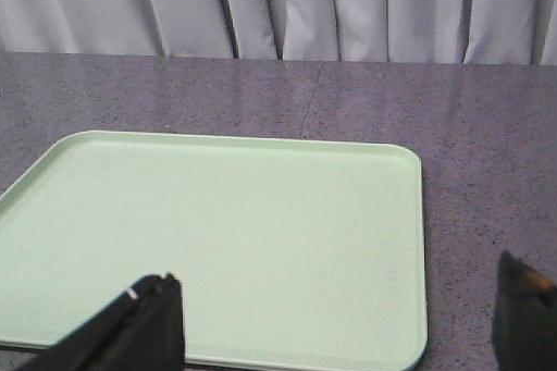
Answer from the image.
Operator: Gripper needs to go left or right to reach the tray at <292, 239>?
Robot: left
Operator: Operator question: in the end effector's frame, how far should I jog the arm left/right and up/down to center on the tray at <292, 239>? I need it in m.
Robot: left 0.031 / down 0.141
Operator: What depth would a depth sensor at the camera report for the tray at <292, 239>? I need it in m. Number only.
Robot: 0.435
